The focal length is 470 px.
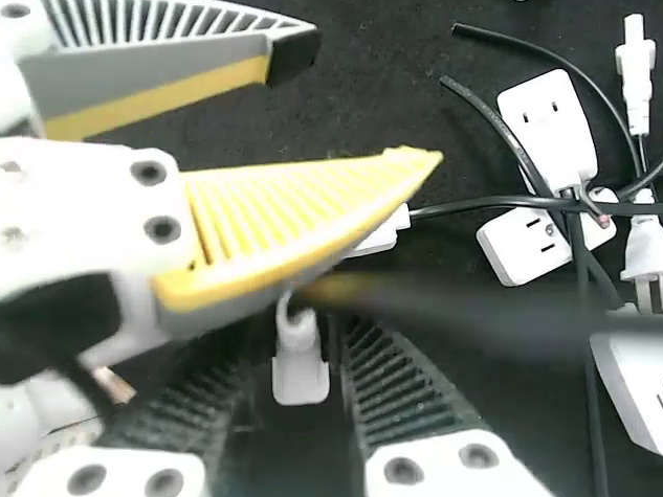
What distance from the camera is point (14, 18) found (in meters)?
0.086

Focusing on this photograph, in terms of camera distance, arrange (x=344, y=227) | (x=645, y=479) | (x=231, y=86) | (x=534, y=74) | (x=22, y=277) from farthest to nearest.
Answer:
(x=534, y=74), (x=645, y=479), (x=231, y=86), (x=344, y=227), (x=22, y=277)

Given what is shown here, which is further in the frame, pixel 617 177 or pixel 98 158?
pixel 617 177

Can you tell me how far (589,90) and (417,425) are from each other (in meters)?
0.206

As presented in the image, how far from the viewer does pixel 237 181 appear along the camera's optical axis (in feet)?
0.281

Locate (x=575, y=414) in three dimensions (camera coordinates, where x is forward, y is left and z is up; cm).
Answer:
(20.5, -10.4, -7.1)

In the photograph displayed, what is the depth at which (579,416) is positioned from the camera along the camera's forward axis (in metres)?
0.205

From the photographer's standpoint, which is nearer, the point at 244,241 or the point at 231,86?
the point at 244,241

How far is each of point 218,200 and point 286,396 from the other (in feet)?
0.209

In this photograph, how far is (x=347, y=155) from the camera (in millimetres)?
234

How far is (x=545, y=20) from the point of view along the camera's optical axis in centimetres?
23.5

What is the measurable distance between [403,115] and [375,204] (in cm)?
15.6

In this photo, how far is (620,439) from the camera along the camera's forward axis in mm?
202

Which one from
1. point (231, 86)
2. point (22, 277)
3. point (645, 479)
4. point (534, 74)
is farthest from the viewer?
point (534, 74)

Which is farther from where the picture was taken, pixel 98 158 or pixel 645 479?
pixel 645 479

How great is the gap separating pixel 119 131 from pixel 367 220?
0.684 feet

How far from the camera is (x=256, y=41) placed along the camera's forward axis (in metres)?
0.113

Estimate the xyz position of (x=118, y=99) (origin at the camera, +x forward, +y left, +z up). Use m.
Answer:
(0.104, 0.047, 0.033)

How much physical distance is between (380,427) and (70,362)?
52 mm

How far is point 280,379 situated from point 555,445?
144mm

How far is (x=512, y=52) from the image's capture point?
233mm

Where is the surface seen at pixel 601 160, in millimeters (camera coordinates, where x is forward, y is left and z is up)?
(220, -124, 40)

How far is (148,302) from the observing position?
2.82 inches
